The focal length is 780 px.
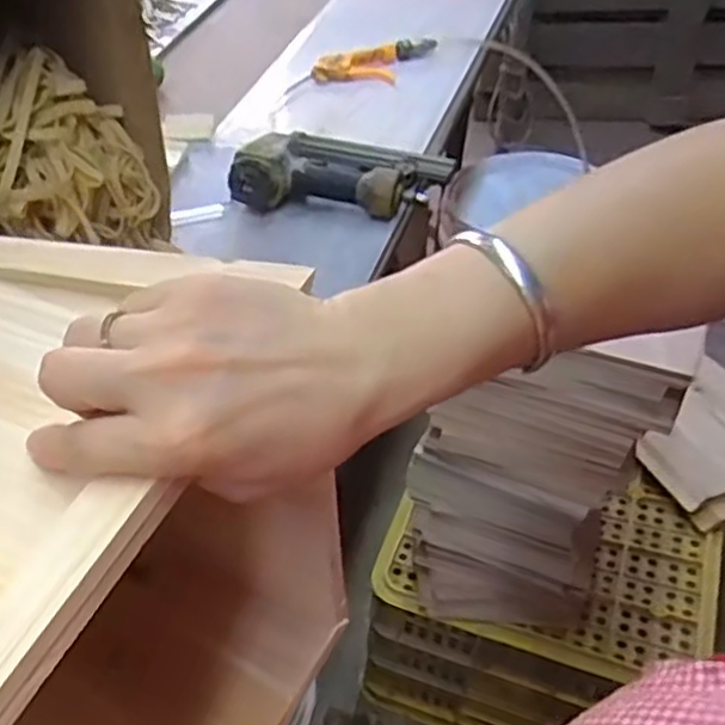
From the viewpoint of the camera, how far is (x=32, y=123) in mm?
742

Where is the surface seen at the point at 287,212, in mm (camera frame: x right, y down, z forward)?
(-95, -174, 951)

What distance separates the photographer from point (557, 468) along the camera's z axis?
78.0cm

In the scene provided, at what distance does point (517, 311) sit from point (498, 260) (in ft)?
0.071

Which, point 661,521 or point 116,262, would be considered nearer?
point 116,262

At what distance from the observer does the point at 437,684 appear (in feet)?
3.584

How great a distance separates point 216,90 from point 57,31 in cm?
69.8

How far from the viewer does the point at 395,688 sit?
115.9 cm

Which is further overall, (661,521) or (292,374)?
(661,521)

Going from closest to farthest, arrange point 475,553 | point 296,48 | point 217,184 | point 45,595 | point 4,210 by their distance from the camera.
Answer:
point 45,595, point 4,210, point 475,553, point 217,184, point 296,48

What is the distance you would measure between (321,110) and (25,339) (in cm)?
85.7

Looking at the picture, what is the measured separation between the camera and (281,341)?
0.303m

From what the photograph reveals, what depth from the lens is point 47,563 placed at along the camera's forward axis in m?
0.269

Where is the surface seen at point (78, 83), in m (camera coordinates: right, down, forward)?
(-0.286, -0.276, 0.778)

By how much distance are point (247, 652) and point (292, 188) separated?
584 millimetres

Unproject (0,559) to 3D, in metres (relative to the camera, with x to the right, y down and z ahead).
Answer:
(-0.143, 0.077, 0.281)

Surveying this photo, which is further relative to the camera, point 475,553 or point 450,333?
point 475,553

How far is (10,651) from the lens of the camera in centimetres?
24.2

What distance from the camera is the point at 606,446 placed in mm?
741

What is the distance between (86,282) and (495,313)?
211mm

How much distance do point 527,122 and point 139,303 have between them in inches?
84.26

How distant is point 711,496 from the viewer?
1.089 meters

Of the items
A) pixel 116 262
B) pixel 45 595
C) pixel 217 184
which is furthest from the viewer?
pixel 217 184
